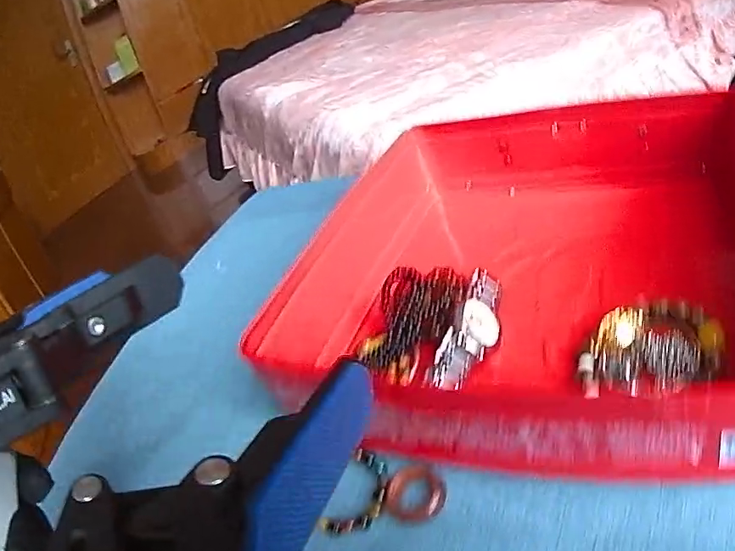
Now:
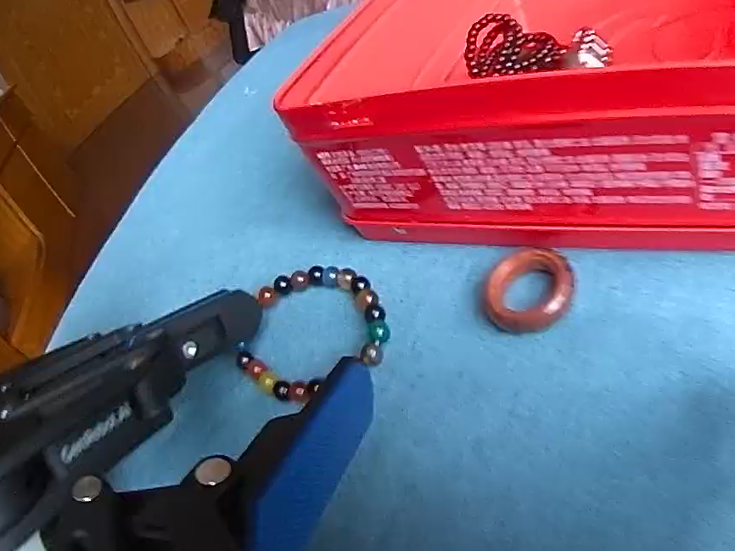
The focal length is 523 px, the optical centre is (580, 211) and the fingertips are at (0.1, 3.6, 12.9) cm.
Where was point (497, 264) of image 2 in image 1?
[395, 473]
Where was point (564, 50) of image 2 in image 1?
[462, 291]
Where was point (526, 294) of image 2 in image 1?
[414, 496]
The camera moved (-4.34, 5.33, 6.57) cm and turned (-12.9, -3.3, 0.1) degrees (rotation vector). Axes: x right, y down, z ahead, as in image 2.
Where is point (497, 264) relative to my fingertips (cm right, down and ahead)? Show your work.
Same point in image 1: (395, 473)
Lens distortion: too large to triangulate
Depth by eye: about 16.4 cm
Right of the camera = (x - centre x) * depth / focal length = (497 - 580) * 16.4 / 523 = -2.6 cm
Down from the camera = (y - centre y) * depth / focal length = (264 - 211) * 16.4 / 523 = 1.7 cm
From the fingertips = (right, down, depth) - fingertips = (-2.6, 1.7, 16.4) - (0.1, 3.6, 12.9) = (-2.7, -1.9, 3.5) cm
Between the fingers? no
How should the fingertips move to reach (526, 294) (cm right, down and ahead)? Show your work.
Same point in image 1: (414, 496)
Lens distortion: too large to triangulate
Depth by eye: about 16.3 cm
Right of the camera = (x - centre x) * depth / focal length = (526 - 580) * 16.3 / 523 = -1.7 cm
Down from the camera = (y - centre y) * depth / focal length = (294 - 211) * 16.3 / 523 = 2.6 cm
From the fingertips = (right, down, depth) - fingertips = (-1.7, 2.6, 16.3) - (0.1, 3.6, 12.9) = (-1.8, -1.0, 3.4) cm
Between the fingers? no
